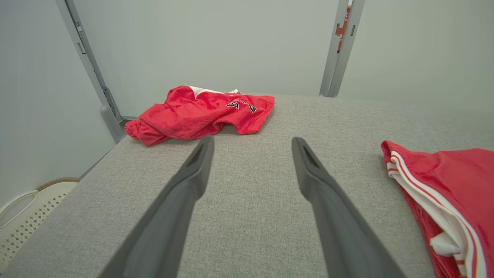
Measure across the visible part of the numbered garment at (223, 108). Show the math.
Real size ≈ 24.1 cm
Edge pixels: (138, 119), (274, 103)
Size in the image = √((274 − 138)² + (119 − 103)²) = 137 px
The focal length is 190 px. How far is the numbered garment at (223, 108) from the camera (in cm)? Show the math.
Depth = focal length × real size / size in the image = 190 × 24.1 / 137 = 33.4 cm
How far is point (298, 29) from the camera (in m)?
0.648
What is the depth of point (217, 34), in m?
0.688
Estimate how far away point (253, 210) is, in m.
0.216
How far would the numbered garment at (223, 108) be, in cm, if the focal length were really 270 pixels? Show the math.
Depth = focal length × real size / size in the image = 270 × 24.1 / 137 = 47.5 cm
